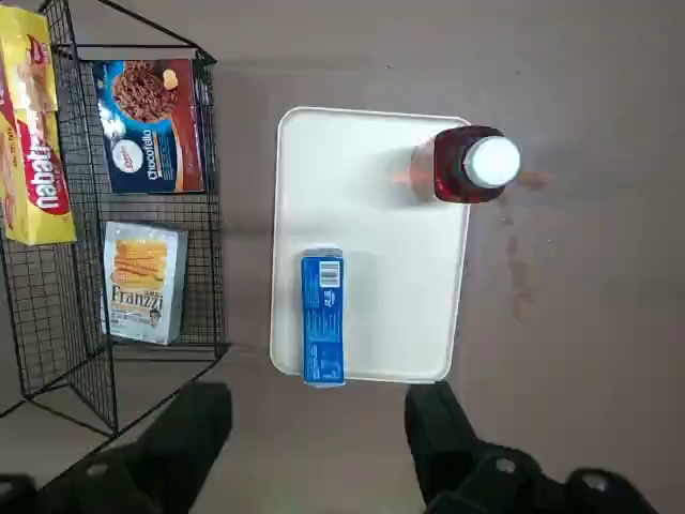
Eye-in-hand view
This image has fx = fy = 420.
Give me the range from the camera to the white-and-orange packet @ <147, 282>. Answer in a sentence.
Seen from the camera, the white-and-orange packet @ <147, 282> lies at a depth of 550 millimeters.
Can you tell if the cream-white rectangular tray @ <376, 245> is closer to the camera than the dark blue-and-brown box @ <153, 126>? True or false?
False
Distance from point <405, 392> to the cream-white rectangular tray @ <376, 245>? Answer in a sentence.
Measured point to point, the cream-white rectangular tray @ <376, 245> and point <405, 392> are 230 millimeters apart.
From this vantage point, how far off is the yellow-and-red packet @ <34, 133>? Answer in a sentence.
The distance between the lens and the yellow-and-red packet @ <34, 133> is 353 millimeters.
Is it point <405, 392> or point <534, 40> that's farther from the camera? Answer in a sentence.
Out of point <405, 392> and point <534, 40>, the one further from the camera is point <405, 392>.
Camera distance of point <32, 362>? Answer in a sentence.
The distance from the camera to point <32, 362> comes out to 630 millimeters.
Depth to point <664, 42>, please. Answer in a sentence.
The photo places point <664, 42> at a depth of 531 millimeters.
